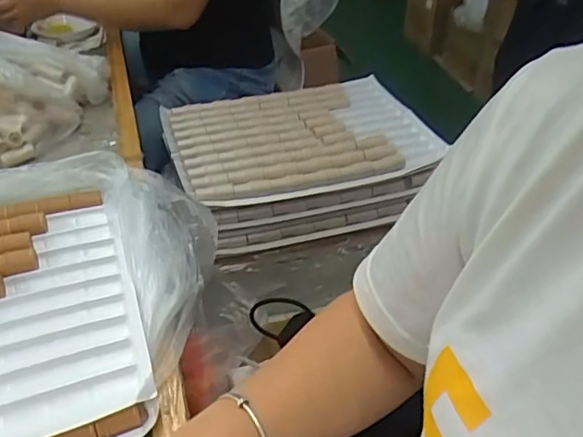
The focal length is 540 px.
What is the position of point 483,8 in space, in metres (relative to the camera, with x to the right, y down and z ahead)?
(0.766, -0.838, 2.198)

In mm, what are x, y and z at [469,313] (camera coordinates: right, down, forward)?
(83, 45, 261)

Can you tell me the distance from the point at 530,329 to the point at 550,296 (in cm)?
1.6

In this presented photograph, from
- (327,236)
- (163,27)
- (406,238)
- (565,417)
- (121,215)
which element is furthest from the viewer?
(163,27)

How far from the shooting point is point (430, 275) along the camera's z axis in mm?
306

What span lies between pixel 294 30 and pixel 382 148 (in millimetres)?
894

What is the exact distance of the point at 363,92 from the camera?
1086 mm

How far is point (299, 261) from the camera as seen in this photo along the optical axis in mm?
924

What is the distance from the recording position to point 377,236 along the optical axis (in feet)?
3.118

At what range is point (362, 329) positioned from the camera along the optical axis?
1.384 feet

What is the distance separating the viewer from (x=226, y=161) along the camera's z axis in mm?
874

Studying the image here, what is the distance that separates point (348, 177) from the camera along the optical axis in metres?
0.874

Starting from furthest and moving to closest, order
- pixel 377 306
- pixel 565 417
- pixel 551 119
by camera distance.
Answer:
pixel 377 306 → pixel 551 119 → pixel 565 417

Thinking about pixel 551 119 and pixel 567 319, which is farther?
pixel 551 119

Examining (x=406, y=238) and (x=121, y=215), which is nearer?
(x=406, y=238)

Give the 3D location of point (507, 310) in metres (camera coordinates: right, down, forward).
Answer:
(0.094, 0.040, 0.242)

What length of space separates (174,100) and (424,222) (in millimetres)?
906

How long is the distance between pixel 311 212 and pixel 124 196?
36.9cm

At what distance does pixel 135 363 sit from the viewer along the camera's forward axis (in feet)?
1.469

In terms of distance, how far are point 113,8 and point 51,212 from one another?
0.578m

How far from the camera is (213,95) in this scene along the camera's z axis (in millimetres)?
1147
